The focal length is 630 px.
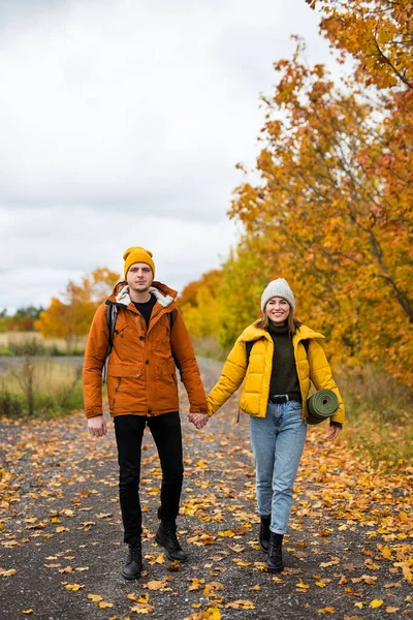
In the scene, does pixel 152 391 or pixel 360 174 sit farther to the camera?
pixel 360 174

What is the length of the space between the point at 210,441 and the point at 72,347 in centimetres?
3094

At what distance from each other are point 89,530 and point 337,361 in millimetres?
8016

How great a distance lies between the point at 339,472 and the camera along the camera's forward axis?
8273mm

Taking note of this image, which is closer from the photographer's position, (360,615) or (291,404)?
(360,615)

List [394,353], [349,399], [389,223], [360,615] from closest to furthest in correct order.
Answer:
[360,615], [389,223], [394,353], [349,399]

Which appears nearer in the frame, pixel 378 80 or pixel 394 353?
pixel 378 80

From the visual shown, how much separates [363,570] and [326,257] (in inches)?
334

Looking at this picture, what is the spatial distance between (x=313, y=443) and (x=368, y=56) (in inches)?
241

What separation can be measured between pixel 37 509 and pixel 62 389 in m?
8.72

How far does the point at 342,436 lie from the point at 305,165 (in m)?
5.20

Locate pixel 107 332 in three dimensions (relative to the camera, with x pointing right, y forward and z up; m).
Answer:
(-0.76, 4.84, -0.17)

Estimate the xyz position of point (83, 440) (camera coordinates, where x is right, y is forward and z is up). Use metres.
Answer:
(-2.23, 11.45, -2.37)

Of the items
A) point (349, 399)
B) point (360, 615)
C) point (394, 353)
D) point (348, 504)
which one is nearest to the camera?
point (360, 615)

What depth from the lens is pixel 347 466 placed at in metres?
8.51

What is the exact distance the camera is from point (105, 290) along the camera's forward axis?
49062 mm

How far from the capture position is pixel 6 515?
6.77 m

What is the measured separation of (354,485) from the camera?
754cm

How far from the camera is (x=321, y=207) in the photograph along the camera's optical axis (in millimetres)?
12188

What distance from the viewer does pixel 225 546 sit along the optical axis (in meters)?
5.41

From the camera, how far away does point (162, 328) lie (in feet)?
16.1

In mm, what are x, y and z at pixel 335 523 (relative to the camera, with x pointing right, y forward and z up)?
(1237, 6086, -2052)

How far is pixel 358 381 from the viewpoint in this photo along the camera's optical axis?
537 inches
